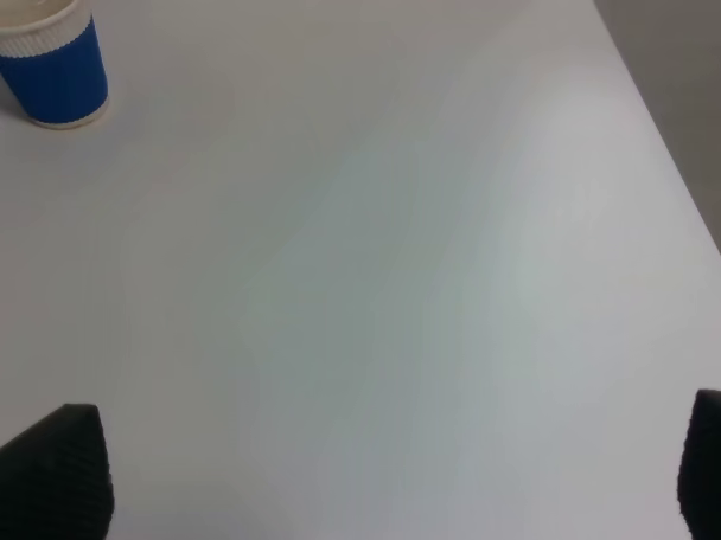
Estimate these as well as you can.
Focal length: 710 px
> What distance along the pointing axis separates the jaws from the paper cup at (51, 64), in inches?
15.1 in
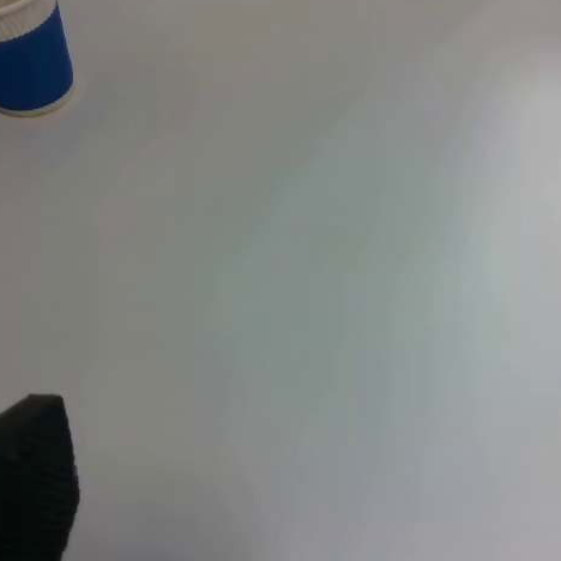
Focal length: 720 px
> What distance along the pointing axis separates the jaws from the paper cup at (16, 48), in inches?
15.1 in
